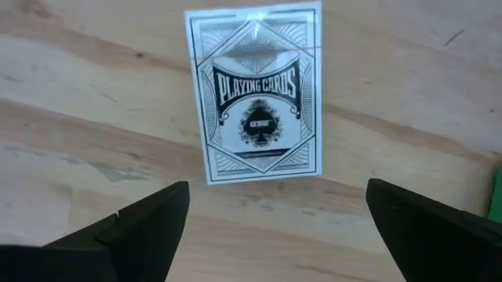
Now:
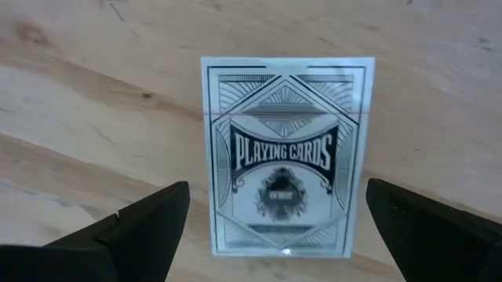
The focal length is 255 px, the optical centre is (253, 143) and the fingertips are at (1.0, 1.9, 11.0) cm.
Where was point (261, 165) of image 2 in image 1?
[241, 99]
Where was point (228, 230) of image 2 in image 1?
[219, 160]
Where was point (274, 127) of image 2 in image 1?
[248, 65]
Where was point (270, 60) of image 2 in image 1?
[239, 10]
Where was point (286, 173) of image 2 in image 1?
[261, 104]
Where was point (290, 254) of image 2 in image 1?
[272, 176]
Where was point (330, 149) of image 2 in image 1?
[295, 80]
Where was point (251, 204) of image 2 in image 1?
[236, 134]
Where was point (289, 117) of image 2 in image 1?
[259, 55]
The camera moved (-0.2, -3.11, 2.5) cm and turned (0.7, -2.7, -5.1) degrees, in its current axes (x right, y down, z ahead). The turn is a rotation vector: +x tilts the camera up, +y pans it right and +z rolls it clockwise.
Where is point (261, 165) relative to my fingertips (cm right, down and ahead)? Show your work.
Match in image 1: (241, 99)
Lens distortion: small
Corrected for the turn = (241, 99) rotated by (-0.7, 2.7, 5.1) degrees = (257, 102)
Disparity in y = 102 − 165 = -63 px
Pixels from centre = 102 − 143 = -41 px
Depth = (focal length × move down − pixels from centre × move ahead) / disparity = (255 × (-3.11) − (-41) × 2.5) / (-63) = (-793.05 − (-102.5)) / (-63) = -690.55 / (-63) = 11.0 cm
Right of the camera = (x − centre x) × depth / focal length = (261 − 253) × 11.0 / 255 = 0.3 cm
Down from the camera = (y − centre y) × depth / focal length = (165 − 143) × 11.0 / 255 = 0.9 cm
From the fingertips = (right, down, depth) − fingertips = (0.3, 0.9, 11.0) − (1.0, 1.9, 11.0) = (-0.7, -1.0, 0.0) cm
Between the fingers? yes
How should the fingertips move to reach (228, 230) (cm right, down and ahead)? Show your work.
Match in image 1: (219, 160)
Lens distortion: small
Corrected for the turn = (219, 160) rotated by (-0.7, 2.7, 5.1) degrees = (230, 160)
Disparity in y = 160 − 230 = -70 px
Pixels from centre = 160 − 143 = 17 px
Depth = (focal length × move down − pixels from centre × move ahead) / disparity = (255 × (-3.11) − 17 × 2.5) / (-70) = (-793.05 − 42.5) / (-70) = -835.55 / (-70) = 11.9 cm
Right of the camera = (x − centre x) × depth / focal length = (228 − 253) × 11.9 / 255 = -1.2 cm
Down from the camera = (y − centre y) × depth / focal length = (230 − 143) × 11.9 / 255 = 4.1 cm
From the fingertips = (right, down, depth) − fingertips = (-1.2, 4.1, 11.9) − (1.0, 1.9, 11.0) = (-2.2, 2.2, 0.9) cm
Between the fingers? no
